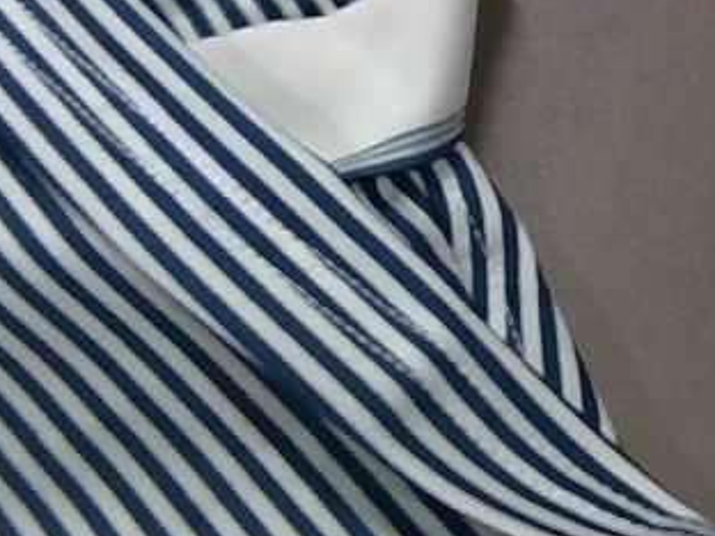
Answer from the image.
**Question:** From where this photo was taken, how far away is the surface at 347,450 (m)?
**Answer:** approx. 0.178 metres

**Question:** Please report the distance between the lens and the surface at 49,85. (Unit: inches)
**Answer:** approx. 8.0 inches

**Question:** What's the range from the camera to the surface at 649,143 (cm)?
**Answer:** approx. 19.3 centimetres

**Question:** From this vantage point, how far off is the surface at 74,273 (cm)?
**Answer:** approx. 19.4 centimetres

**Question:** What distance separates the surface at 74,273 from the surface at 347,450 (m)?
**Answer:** approx. 0.058 metres

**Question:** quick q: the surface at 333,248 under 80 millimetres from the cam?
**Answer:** no

